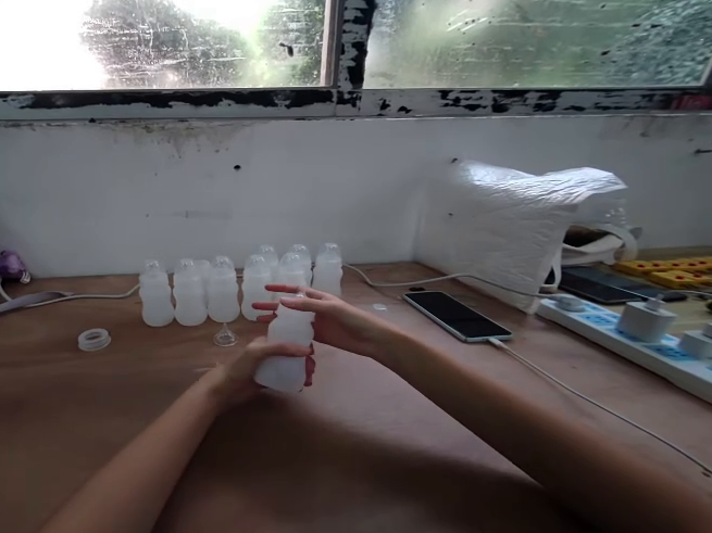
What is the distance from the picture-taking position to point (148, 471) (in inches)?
10.05

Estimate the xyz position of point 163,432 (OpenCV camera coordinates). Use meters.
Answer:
(-0.154, 0.184, 0.271)

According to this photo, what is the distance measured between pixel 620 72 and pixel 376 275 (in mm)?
810

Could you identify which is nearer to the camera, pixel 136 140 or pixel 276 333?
pixel 276 333

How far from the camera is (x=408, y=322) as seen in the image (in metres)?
0.611

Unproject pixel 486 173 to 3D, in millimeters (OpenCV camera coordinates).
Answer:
(228, -235, 753)

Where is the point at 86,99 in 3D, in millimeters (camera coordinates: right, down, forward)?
(-484, -416, 482)

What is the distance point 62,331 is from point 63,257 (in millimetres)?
294

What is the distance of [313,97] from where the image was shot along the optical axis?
2.166ft

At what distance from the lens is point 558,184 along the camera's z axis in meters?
0.639

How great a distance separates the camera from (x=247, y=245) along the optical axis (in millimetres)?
736

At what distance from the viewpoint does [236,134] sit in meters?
0.592

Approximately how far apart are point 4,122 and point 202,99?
375mm

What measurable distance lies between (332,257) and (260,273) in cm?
14.0

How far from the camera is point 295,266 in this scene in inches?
21.90

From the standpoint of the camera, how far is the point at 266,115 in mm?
635

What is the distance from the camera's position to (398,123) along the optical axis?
0.717 meters

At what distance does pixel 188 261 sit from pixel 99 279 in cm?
32.7

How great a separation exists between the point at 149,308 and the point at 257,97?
0.566m
